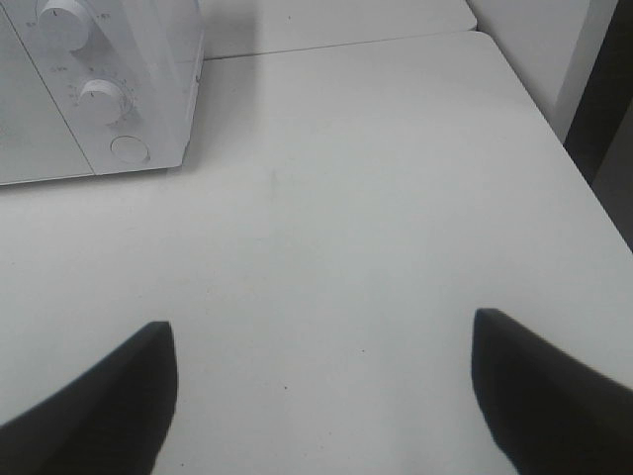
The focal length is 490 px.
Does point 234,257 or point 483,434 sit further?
point 234,257

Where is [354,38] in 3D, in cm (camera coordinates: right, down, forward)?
(5.4, -25.9, 70.9)

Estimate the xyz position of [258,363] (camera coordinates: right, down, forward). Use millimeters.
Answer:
(-45, 113, 387)

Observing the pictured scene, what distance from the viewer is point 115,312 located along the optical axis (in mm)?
429

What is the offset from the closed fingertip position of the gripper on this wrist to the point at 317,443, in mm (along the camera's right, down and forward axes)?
(1, 124, 224)

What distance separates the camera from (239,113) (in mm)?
608

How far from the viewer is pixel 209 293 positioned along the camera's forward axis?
435 mm

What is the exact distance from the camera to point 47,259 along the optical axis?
1.557ft

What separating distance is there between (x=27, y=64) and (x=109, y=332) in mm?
241

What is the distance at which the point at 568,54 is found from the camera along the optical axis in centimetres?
50.3

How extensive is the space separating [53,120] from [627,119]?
1099mm

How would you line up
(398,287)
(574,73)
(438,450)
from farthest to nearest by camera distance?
(574,73) → (398,287) → (438,450)

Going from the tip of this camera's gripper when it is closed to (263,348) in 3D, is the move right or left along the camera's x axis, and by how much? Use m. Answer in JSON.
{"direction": "left", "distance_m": 0.043}

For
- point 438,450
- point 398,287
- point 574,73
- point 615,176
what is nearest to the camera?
point 438,450

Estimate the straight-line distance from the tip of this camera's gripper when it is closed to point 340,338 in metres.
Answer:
0.28

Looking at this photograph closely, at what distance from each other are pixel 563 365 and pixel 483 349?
0.03m

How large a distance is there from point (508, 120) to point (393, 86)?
14.6 cm

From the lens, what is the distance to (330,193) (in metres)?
0.51

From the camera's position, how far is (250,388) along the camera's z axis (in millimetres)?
375

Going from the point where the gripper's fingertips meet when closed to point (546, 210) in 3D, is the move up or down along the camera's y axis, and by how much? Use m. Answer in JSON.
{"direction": "up", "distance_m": 0.040}

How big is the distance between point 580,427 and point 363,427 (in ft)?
0.96

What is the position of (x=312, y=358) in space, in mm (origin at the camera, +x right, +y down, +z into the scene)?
(-4, 109, 386)

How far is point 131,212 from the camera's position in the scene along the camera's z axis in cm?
50.9

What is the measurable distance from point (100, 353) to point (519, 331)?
0.38 m

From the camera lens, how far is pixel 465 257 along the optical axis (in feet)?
1.44

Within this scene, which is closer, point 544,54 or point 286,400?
point 286,400
